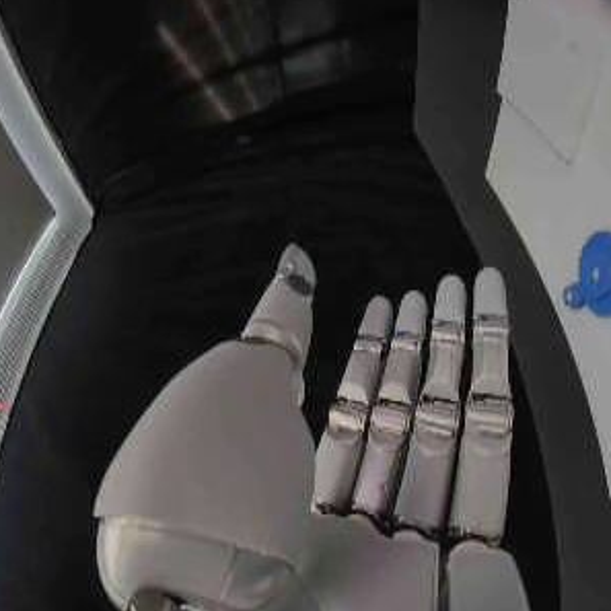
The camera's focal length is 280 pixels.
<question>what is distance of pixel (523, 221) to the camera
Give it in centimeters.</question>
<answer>26.1 centimeters</answer>
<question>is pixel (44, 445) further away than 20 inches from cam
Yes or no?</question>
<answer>yes</answer>
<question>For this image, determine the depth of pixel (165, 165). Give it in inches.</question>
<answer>52.2 inches</answer>
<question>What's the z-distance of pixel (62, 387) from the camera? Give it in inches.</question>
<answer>32.4 inches</answer>
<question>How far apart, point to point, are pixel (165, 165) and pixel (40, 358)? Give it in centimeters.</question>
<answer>100.6 centimeters</answer>
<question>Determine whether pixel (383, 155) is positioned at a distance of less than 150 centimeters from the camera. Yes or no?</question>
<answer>yes</answer>
